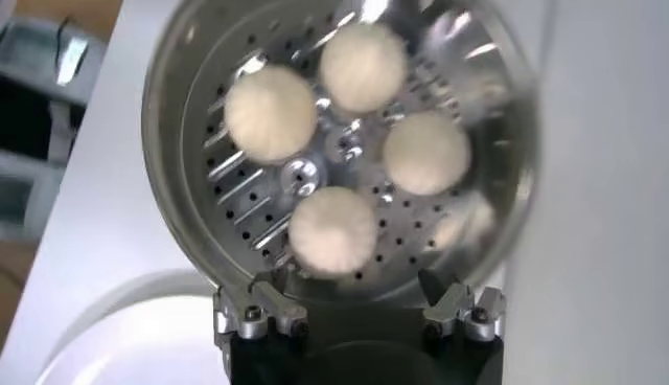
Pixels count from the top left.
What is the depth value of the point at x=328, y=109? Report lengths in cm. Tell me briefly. Estimated at 32.3 cm.
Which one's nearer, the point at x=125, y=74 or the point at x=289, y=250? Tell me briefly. The point at x=289, y=250 sits closer.
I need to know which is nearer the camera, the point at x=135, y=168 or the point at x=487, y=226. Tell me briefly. the point at x=487, y=226
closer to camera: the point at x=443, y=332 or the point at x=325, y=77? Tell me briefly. The point at x=443, y=332, I think.
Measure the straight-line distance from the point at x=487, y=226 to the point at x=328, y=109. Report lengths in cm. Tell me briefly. Best guess: 17.5 cm.
